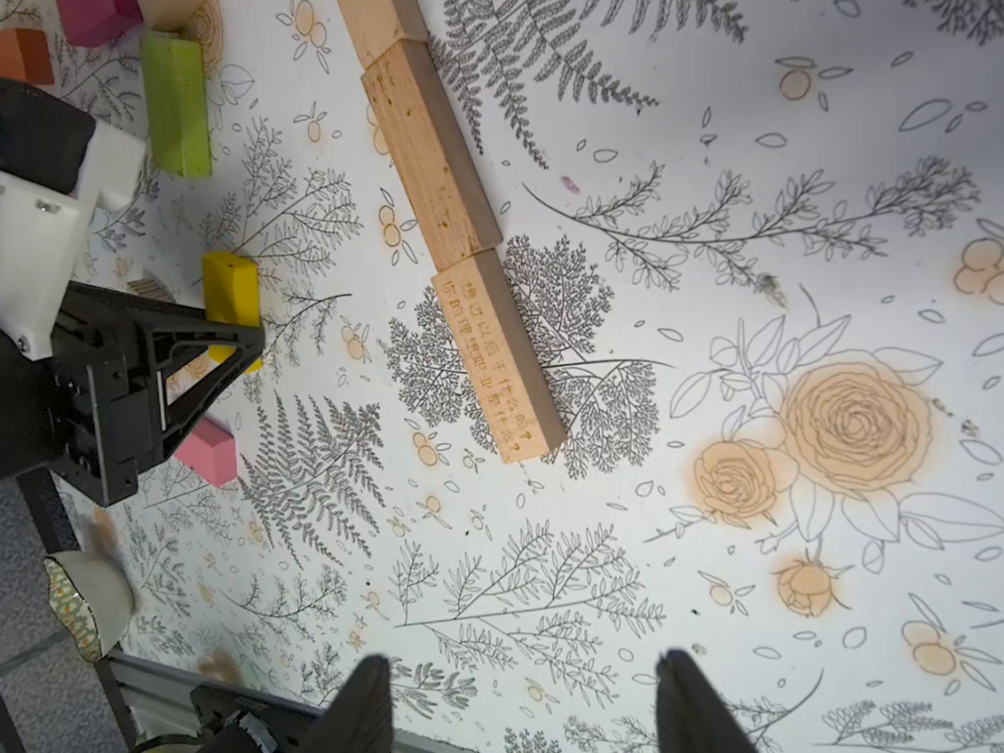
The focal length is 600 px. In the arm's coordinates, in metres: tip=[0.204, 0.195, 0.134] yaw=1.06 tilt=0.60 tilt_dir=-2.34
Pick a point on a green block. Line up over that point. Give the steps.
Green block: pixel (180, 148)
Where the gripper would land: (735, 407)
Offset right in the picture: about -0.277 m
Offset up in the picture: about 0.073 m
Picture right, in the arm's axes = (cos(yaw), sin(yaw)) = (cos(1.06), sin(1.06)) = (0.489, 0.872)
Picture up, in the arm's axes = (-sin(yaw), cos(yaw)) = (-0.872, 0.489)
Move = offset right * picture right + offset up * picture up = -0.277 * (0.489, 0.872) + 0.073 * (-0.872, 0.489) = (-0.199, -0.206) m
Goal = tip + move = (0.204, 0.195) + (-0.199, -0.206) = (0.005, -0.011) m
Distance to move = sqrt((-0.199)^2 + (-0.206)^2) = 0.286 m
Already lined up (within 0.02 m)? 0.286 >= 0.02, so no
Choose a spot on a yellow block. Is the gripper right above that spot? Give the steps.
Yellow block: pixel (227, 270)
Where the gripper would land: (735, 407)
Offset right in the picture: about -0.255 m
Offset up in the picture: about 0.017 m
Picture right, in the arm's axes = (cos(yaw), sin(yaw)) = (cos(1.06), sin(1.06)) = (0.489, 0.872)
Picture up, in the arm's axes = (-sin(yaw), cos(yaw)) = (-0.872, 0.489)
Move = offset right * picture right + offset up * picture up = -0.255 * (0.489, 0.872) + 0.017 * (-0.872, 0.489) = (-0.140, -0.214) m
Goal = tip + move = (0.204, 0.195) + (-0.140, -0.214) = (0.064, -0.019) m
Distance to move = sqrt((-0.140)^2 + (-0.214)^2) = 0.256 m
Lined up (within 0.02 m)? 0.256 >= 0.02, so no
